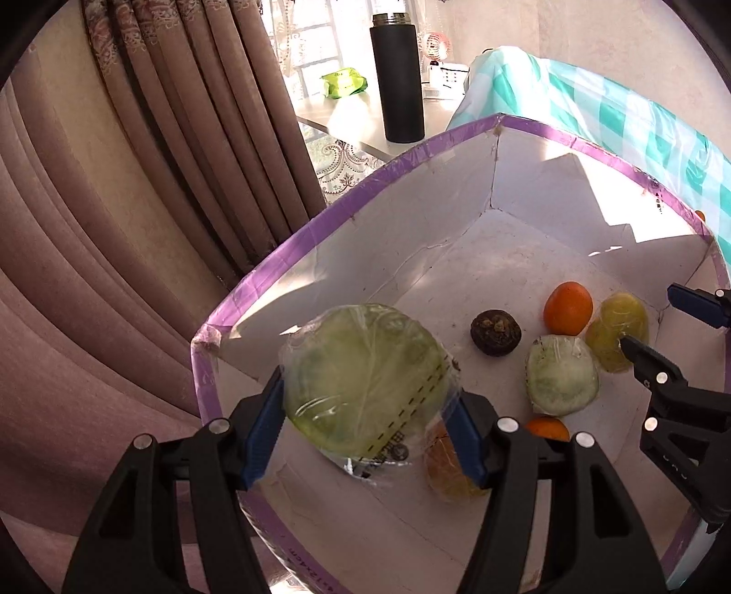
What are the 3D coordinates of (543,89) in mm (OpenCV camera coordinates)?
(248, -292, 246)

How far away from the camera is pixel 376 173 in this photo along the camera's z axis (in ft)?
0.530

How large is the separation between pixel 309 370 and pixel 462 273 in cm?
19.0

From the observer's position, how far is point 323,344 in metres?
0.105

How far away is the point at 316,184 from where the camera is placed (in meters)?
0.720

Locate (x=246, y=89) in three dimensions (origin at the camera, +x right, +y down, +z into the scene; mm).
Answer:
(-242, -431, 419)

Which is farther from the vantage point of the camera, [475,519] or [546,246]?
[546,246]

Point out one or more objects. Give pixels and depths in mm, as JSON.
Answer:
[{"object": "wrapped green fruit", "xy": [365, 378], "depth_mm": 93}, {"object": "purple-rimmed box", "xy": [256, 279], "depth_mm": 132}]

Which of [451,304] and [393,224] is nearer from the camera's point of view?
[393,224]

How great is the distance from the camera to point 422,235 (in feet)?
0.742

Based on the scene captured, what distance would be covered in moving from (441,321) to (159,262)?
0.427m

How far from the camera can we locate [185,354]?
0.959 ft

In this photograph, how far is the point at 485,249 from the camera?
0.257m

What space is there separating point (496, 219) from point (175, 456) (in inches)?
12.73

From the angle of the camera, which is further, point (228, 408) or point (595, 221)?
point (595, 221)

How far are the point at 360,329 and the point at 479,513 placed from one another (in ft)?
0.511

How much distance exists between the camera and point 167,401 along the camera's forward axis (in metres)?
0.215

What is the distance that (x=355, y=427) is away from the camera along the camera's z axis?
84 millimetres
